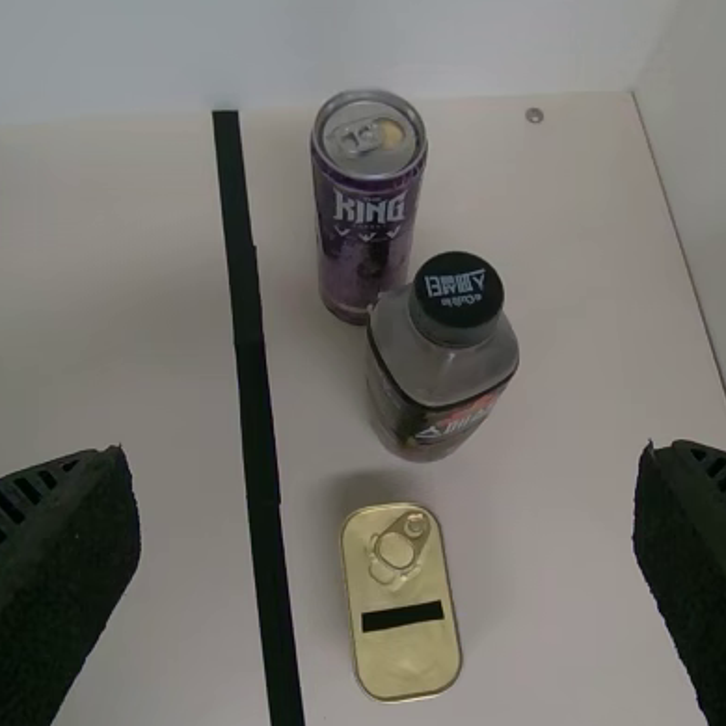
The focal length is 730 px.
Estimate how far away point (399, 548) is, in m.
0.392
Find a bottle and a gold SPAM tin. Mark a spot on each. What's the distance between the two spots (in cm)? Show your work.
Bottle: at (442, 362), depth ≈ 33.1 cm
Gold SPAM tin: at (403, 604), depth ≈ 38.3 cm
Difference across the image ≈ 12.4 cm
Depth difference = 38.3 − 33.1 = 5.2 cm
Distance = √(difference across the image² + depth difference²) = √(12.4² + 5.2²) = 13.4 cm
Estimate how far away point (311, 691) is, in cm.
40.5
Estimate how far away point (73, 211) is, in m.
0.485
